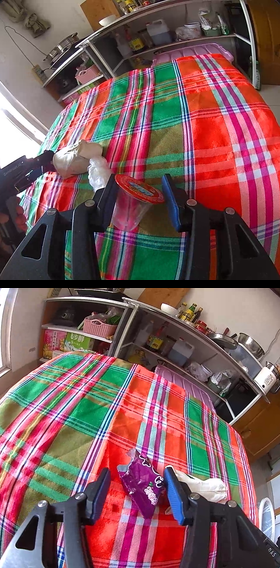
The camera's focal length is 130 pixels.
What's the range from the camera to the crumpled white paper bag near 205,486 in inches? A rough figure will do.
5 in from the camera.
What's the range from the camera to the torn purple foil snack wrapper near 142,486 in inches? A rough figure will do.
4 in from the camera.
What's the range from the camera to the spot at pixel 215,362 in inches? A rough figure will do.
39 in from the camera.
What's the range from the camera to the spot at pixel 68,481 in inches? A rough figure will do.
4 in from the camera.
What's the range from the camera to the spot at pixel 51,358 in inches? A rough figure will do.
34 in from the camera.
